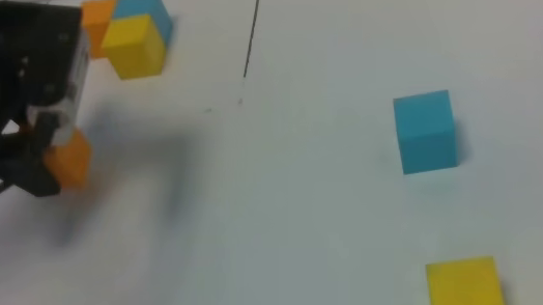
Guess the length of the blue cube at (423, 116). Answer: 5.4 centimetres
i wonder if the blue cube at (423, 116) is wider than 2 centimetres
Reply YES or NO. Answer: YES
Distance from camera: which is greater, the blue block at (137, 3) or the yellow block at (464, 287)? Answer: the blue block
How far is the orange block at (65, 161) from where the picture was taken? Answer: 40.6 centimetres
